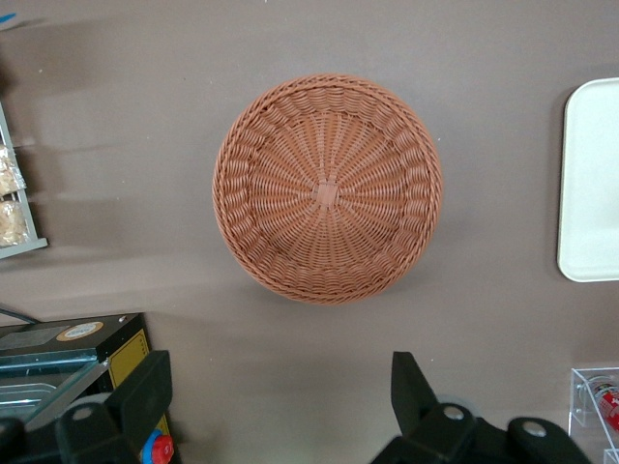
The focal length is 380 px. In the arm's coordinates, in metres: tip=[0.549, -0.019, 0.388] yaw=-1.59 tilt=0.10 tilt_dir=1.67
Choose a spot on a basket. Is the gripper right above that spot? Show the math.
Basket: at (327, 183)
Spot straight below the gripper: (328, 227)
Offset right in the image ≈ -0.002 m
Offset up in the image ≈ 0.061 m
Image right, in the arm's axes = (cos(yaw), sin(yaw)) = (cos(-1.59), sin(-1.59)) = (-0.019, -1.000)
Image up, in the arm's axes = (-sin(yaw), cos(yaw)) = (1.000, -0.019)
Move = offset right × image right + offset up × image up = -0.002 × (-0.019, -1.000) + 0.061 × (1.000, -0.019) = (0.061, 0.001) m
New position = tip + move = (0.549, -0.019) + (0.061, 0.001) = (0.610, -0.018) m
Distance to move = √(0.061² + 0.001²) = 0.061 m
Lined up (within 0.02 m)? 0.061 ≥ 0.02, so no
